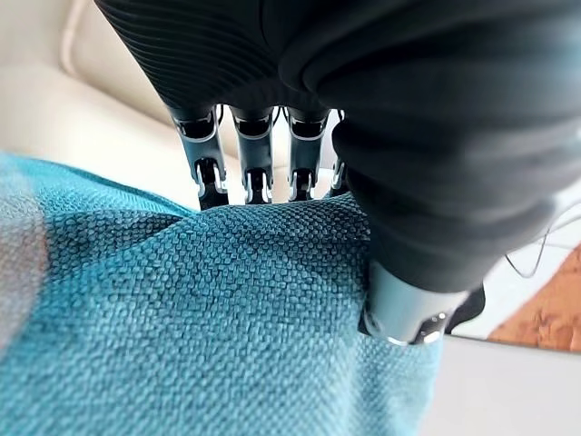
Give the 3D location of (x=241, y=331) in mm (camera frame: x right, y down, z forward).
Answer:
(-16, 28, 81)

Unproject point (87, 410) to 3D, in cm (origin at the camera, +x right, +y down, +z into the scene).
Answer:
(-5.3, 4.5, 7.2)

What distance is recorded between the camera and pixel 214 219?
0.09 metres

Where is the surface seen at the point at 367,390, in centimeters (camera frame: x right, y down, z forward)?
(2.2, 4.8, 8.8)

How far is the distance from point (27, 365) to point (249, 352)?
5.7 cm

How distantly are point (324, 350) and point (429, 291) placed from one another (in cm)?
3.3

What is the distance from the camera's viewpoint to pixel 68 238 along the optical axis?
0.09m

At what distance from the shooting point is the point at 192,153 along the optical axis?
137 millimetres

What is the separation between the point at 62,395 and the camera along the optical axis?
0.07 m

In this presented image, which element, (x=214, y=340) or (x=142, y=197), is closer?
(x=214, y=340)

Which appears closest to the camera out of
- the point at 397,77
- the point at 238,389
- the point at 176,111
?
the point at 397,77

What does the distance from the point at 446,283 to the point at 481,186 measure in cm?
2.8

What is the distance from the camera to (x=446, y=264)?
0.06 m

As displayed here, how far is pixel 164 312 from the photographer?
81mm

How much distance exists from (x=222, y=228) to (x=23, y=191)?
0.228 feet

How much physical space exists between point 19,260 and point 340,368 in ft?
0.32

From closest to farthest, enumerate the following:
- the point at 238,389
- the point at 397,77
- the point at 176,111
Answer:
1. the point at 397,77
2. the point at 238,389
3. the point at 176,111

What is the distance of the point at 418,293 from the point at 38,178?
134 millimetres

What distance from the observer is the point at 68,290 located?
80 mm

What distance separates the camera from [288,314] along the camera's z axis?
82mm

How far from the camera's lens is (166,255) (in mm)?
85

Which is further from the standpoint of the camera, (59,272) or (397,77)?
(59,272)
